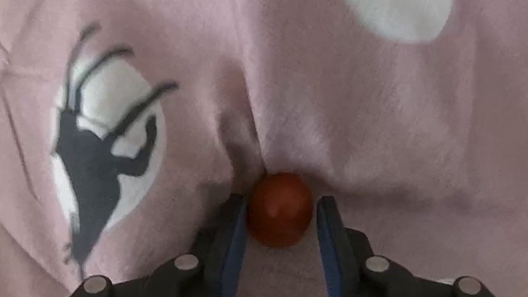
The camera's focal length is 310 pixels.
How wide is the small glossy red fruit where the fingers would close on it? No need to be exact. ~1 inch
